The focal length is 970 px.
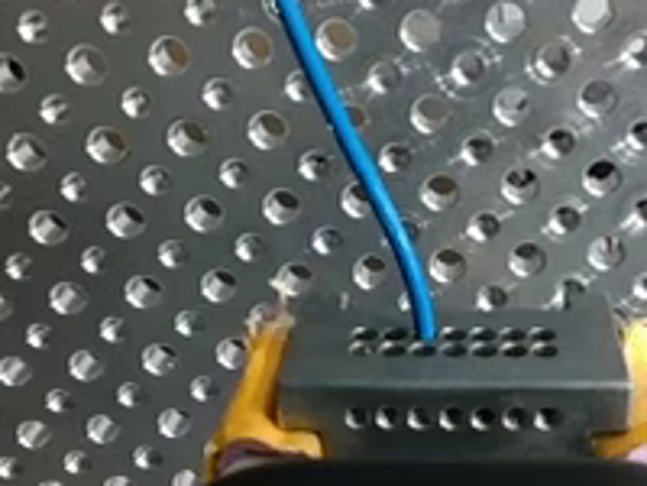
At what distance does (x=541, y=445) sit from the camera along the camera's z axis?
0.362 feet

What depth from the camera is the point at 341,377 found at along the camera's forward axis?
4.42 inches

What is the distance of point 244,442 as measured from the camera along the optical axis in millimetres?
113

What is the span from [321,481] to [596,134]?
0.169 meters

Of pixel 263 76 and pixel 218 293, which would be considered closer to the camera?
pixel 263 76

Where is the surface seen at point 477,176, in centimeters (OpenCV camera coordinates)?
(3.8, -1.6, 23.7)

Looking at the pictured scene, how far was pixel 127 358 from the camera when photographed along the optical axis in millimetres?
271

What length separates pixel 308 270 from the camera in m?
0.255

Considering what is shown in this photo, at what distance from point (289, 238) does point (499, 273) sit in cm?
5.5

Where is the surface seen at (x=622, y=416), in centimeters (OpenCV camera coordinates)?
(3.4, 2.0, 10.8)

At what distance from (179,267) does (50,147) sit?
0.043 meters

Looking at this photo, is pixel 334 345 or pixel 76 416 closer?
pixel 334 345

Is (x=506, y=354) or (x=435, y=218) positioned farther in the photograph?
(x=435, y=218)

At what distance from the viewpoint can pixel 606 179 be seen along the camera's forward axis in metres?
0.236

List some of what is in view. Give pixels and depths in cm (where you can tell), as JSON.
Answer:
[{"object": "black connector", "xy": [454, 358], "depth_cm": 11.4}, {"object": "blue cable", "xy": [315, 66]}]

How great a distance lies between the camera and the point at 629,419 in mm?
108

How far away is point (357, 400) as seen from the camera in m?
0.112

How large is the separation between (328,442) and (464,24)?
135 mm
